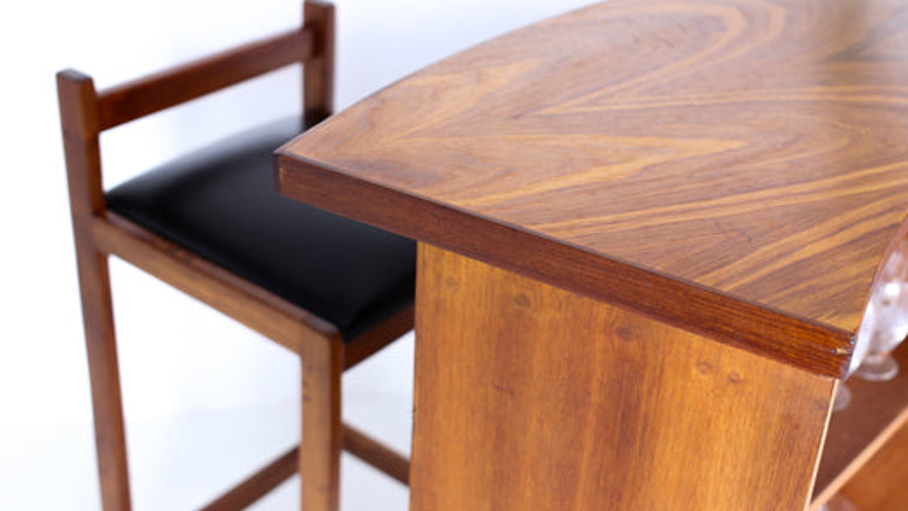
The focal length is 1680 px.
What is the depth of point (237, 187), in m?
1.918
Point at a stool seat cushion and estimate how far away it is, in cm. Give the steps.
Position in the image: (273, 232)
Edge pixels: (145, 173), (411, 301)
Apparent span = sqrt((411 - 145)**2 + (301 - 173)**2) = 295 px
Actual span ~ 32.4 cm
Depth = focal length * actual span / apparent span = 1680 * 32.4 / 295 = 184.5 cm
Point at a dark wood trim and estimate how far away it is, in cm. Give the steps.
Position in the image: (568, 270)
Edge pixels: (278, 171), (843, 358)
Apparent span = sqrt((843 - 278)**2 + (358 - 171)**2) = 595 px
Actual span ~ 48.1 cm
Depth = focal length * actual span / apparent span = 1680 * 48.1 / 595 = 135.8 cm
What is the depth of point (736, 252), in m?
1.363
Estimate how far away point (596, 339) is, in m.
1.456
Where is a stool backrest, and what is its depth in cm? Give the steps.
Position in the image: (185, 88)
Edge pixels: (64, 140), (334, 37)
Apparent span = sqrt((334 - 64)**2 + (140 - 37)**2) = 289 px
Actual span ~ 33.0 cm
Depth = focal length * actual span / apparent span = 1680 * 33.0 / 289 = 191.8 cm
